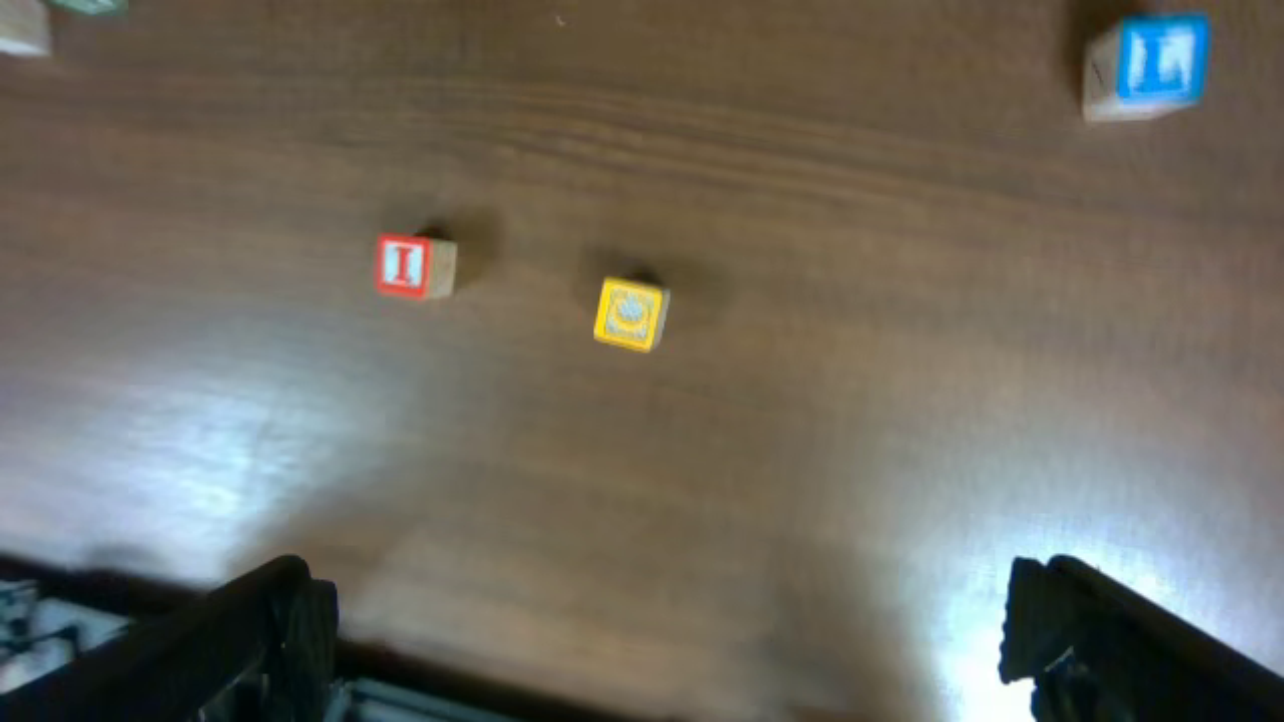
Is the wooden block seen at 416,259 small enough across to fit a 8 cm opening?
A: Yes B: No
A
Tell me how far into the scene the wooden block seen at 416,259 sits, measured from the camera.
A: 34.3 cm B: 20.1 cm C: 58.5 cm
A
